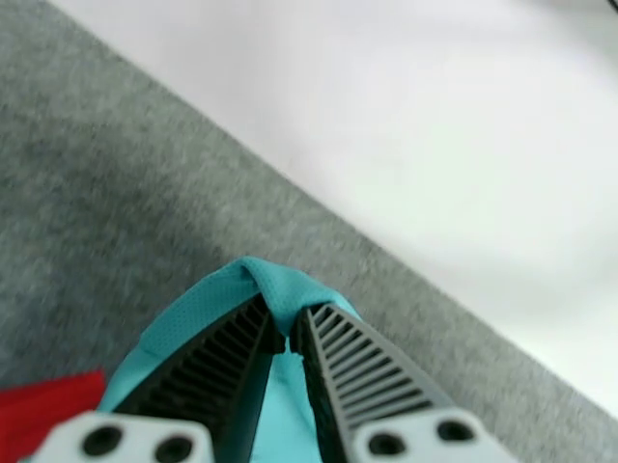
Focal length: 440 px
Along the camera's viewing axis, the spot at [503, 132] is 25.6 cm out.
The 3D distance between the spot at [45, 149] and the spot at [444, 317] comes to 28.8 cm.
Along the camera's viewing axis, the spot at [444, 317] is 32.7 cm out.
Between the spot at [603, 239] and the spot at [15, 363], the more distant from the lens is the spot at [603, 239].
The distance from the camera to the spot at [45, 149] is 25.8 cm.
